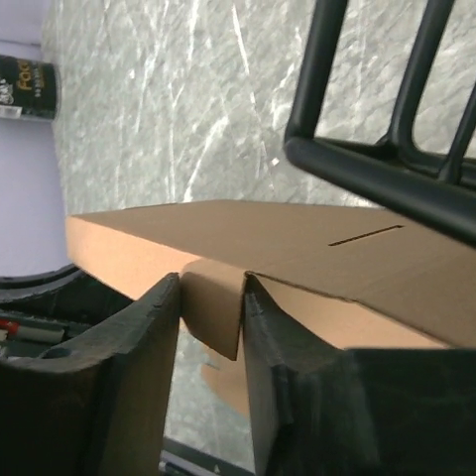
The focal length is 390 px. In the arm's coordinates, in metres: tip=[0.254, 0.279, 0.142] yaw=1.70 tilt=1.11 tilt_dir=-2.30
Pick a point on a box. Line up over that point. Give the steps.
Box: at (366, 277)
Spot straight below the gripper: (210, 284)
Error right in the image: about 0.049 m
Error up in the image: about 0.009 m
Image right, in the arm's axes = (cos(yaw), sin(yaw)) = (cos(1.70), sin(1.70)) = (-0.129, 0.992)
Image up, in the arm's axes = (-sin(yaw), cos(yaw)) = (-0.992, -0.129)
Move = error right * image right + error up * image up = 0.049 * (-0.129, 0.992) + 0.009 * (-0.992, -0.129) = (-0.015, 0.047) m
Target = tip + move = (0.254, 0.279) + (-0.015, 0.047) = (0.239, 0.326) m
Distance to move = sqrt((-0.015)^2 + 0.047^2) = 0.049 m
Lined up before moving (within 0.02 m)? 0.049 >= 0.02, so no
